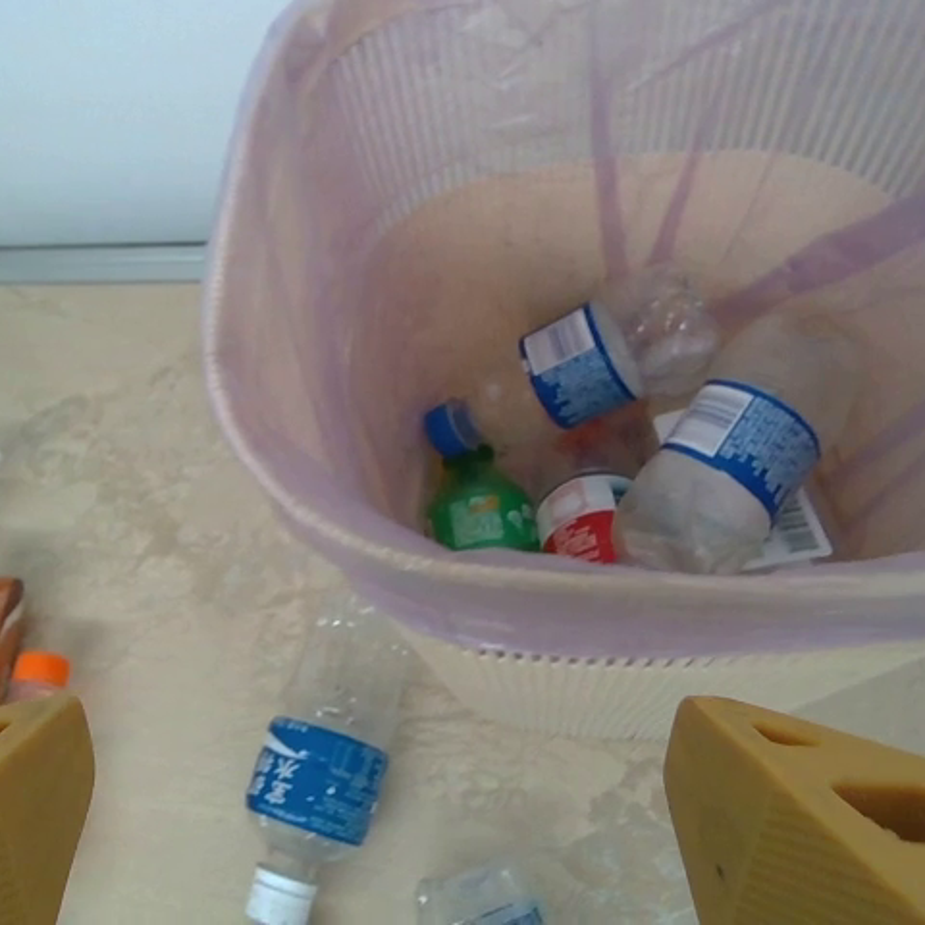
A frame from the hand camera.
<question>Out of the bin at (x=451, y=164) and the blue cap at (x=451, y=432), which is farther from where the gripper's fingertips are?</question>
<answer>The blue cap.</answer>
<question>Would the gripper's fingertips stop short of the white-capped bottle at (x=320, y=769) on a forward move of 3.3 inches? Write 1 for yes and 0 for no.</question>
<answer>1</answer>
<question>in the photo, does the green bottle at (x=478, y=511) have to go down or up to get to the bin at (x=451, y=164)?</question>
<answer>Up.</answer>
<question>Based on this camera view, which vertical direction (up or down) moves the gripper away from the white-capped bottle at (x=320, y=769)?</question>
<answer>Up.</answer>
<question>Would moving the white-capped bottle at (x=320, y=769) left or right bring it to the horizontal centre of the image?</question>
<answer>Right.</answer>
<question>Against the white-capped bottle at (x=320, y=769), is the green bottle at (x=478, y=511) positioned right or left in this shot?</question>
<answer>Right.</answer>
